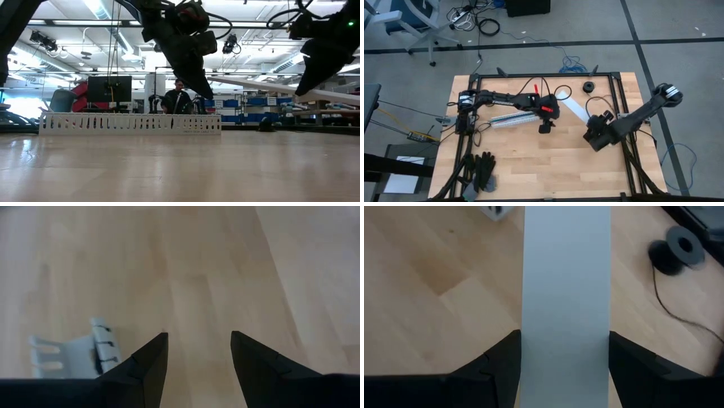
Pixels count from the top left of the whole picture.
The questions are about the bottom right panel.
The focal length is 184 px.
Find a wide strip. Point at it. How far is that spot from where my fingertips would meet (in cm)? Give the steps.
Where the fingertips would meet: at (563, 338), depth ≈ 10.9 cm
Wide strip: at (567, 290), depth ≈ 10.2 cm
Forward = object depth − fingertip depth = 10.2 − 10.9 = -0.7 cm
Right of the fingertips ≈ 0.2 cm
Down from the fingertips ≈ -2.8 cm
Total distance = √(forward² + right² + down²) = √((-0.7)² + 0.2² + (-2.8)²) = 2.9 cm
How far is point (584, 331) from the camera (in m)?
0.101
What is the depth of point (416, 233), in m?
0.214
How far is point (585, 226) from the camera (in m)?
0.103
